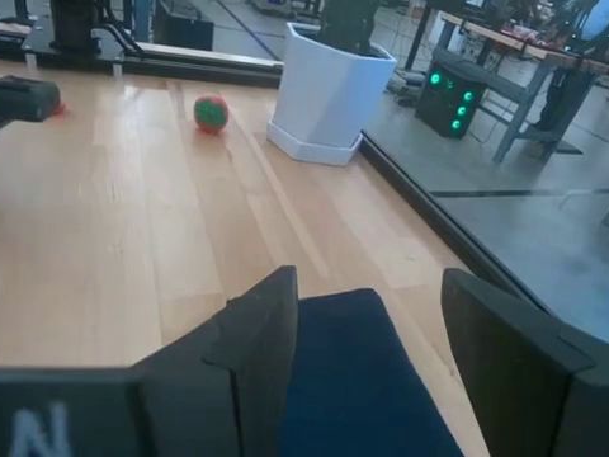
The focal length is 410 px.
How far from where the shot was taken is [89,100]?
543mm

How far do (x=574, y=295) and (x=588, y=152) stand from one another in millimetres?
2614

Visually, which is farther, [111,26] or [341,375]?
[111,26]

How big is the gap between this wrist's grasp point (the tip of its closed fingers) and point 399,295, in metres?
0.26

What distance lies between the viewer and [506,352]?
0.233ft

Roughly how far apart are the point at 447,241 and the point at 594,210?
2.88 metres

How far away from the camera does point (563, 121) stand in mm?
3124

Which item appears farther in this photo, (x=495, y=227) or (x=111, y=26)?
(x=495, y=227)

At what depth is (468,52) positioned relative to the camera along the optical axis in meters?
3.42

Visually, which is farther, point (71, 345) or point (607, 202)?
point (607, 202)

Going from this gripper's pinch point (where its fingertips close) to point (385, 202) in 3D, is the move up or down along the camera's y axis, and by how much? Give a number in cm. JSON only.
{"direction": "up", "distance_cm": 4.9}

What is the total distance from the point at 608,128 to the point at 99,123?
201.97 inches

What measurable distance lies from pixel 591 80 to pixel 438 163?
1418mm

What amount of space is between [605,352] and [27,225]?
376 millimetres

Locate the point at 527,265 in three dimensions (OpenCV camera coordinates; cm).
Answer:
(107.6, 18.0, 193.6)

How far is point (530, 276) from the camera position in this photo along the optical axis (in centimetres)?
187.0

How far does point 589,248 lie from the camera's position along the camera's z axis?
221.1 cm

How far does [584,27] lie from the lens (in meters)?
2.76

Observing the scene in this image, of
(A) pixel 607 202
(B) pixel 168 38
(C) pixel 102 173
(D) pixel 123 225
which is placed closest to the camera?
(D) pixel 123 225

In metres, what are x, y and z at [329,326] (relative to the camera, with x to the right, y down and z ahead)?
(0.017, 0.068, 0.284)

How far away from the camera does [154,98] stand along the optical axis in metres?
0.59

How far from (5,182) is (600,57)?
3625 millimetres

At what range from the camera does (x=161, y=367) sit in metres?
0.06

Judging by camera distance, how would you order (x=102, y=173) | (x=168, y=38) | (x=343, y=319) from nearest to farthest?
(x=343, y=319) < (x=102, y=173) < (x=168, y=38)

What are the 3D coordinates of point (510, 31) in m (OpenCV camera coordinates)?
(1.563, -1.495, 3.027)

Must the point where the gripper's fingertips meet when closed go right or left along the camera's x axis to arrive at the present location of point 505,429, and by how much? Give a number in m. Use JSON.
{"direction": "right", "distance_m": 0.020}

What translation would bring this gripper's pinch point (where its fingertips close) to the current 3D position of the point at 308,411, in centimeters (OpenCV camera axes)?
(-1.3, 8.5, 12.5)
